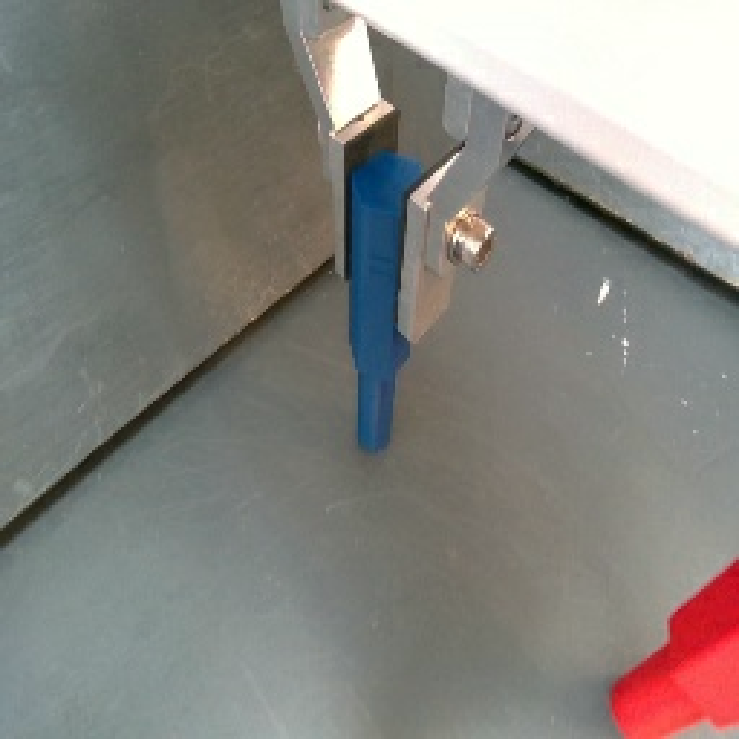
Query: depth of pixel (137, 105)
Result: 20.3 cm.
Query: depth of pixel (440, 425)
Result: 20.5 cm.
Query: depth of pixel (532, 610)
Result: 16.5 cm.
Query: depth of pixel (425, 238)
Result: 11.9 cm.
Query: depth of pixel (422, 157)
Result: 28.5 cm.
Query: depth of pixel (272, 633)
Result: 16.5 cm.
